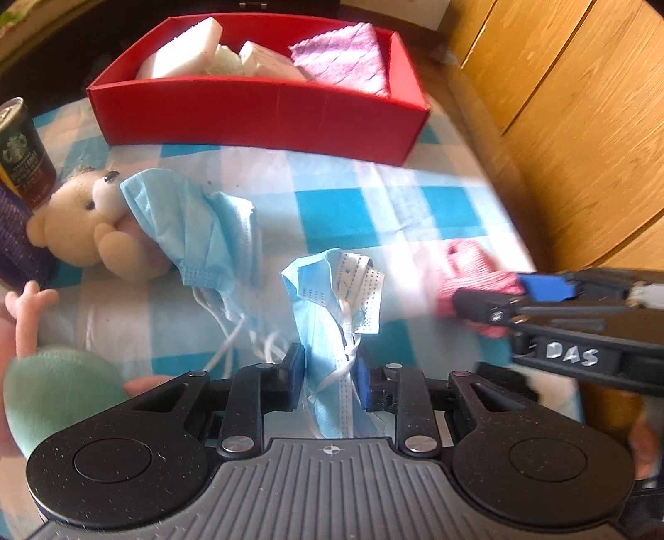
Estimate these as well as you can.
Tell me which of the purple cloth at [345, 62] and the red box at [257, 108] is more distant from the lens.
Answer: The more distant is the purple cloth.
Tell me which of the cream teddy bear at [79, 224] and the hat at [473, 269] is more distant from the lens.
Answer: The more distant is the hat.
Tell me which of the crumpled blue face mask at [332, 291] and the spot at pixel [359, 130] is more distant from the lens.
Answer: The more distant is the spot at pixel [359, 130].
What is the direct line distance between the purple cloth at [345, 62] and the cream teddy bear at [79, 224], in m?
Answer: 0.312 metres
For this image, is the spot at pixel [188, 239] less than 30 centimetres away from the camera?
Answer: yep
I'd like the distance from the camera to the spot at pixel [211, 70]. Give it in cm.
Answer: About 21.0 centimetres from the camera.
